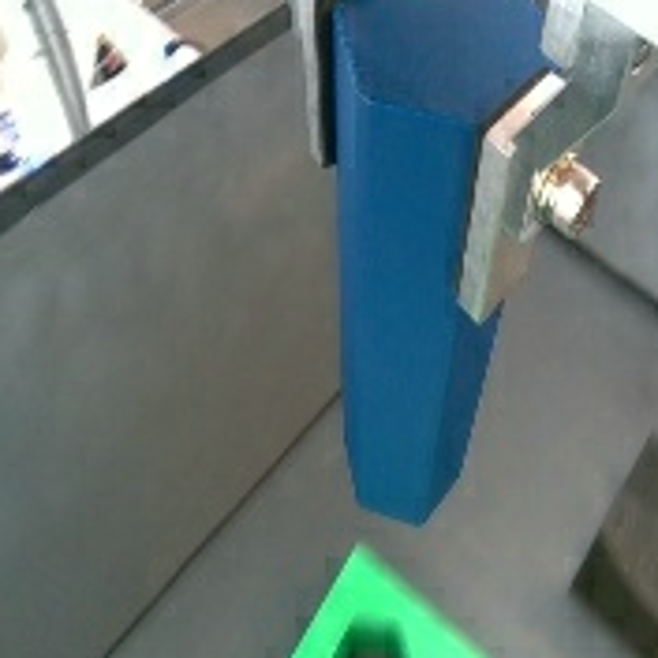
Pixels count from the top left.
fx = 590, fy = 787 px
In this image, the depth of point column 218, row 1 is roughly 87.5 cm.
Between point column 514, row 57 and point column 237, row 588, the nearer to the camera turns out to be point column 514, row 57.
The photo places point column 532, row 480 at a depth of 45.0 cm.
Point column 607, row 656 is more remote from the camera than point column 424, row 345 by 22.1 cm.
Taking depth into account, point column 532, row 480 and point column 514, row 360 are 8.7 cm apart.
